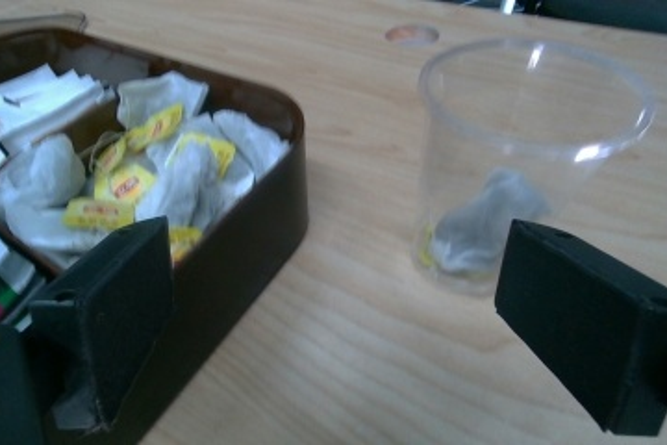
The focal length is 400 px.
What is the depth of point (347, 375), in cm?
16.7
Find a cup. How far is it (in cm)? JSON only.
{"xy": [538, 106], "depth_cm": 16.1}
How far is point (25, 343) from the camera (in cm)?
5.5
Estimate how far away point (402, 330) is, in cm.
17.8
